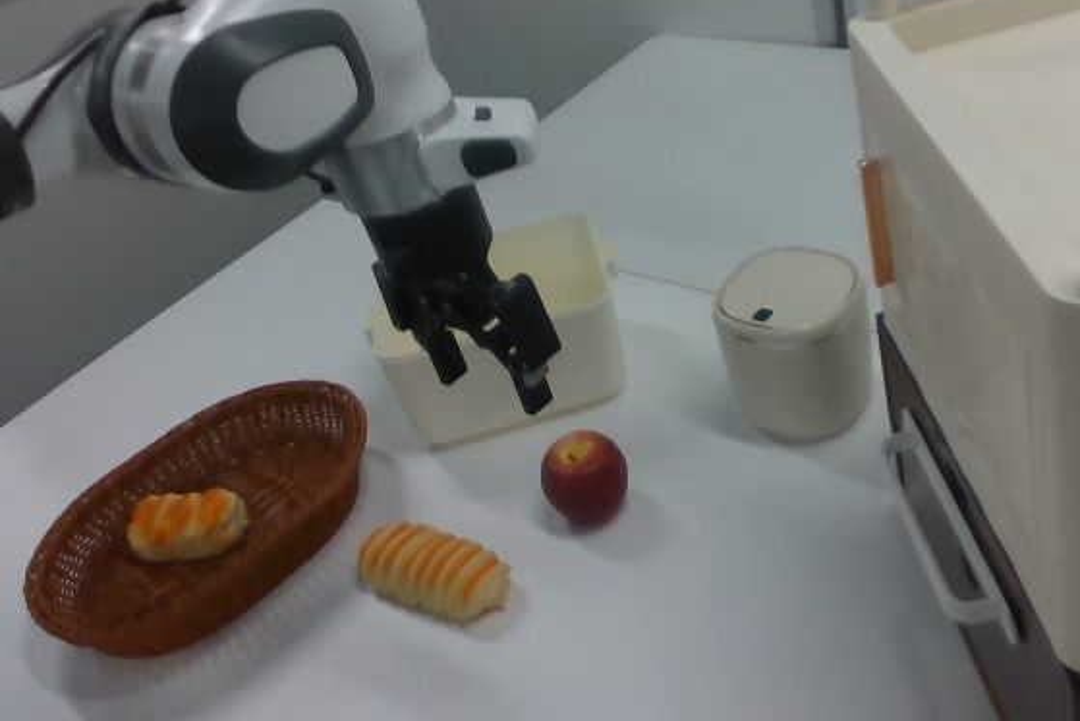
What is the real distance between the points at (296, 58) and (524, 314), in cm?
22.1
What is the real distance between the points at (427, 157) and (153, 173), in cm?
15.1
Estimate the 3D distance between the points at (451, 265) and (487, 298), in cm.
3.4
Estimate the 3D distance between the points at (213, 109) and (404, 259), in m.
0.17
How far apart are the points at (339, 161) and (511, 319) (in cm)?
14.1
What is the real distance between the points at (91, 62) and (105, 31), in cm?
2.4
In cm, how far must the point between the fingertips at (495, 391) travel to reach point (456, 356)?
4.6
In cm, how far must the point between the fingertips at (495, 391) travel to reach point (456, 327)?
6.4
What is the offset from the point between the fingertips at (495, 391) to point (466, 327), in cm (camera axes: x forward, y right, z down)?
-6.1, -1.2, -4.8
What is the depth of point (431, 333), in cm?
82.7
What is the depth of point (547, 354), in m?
0.75
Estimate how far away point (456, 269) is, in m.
0.73
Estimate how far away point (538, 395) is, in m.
0.77
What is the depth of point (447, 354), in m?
0.84
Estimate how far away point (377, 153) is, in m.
0.68
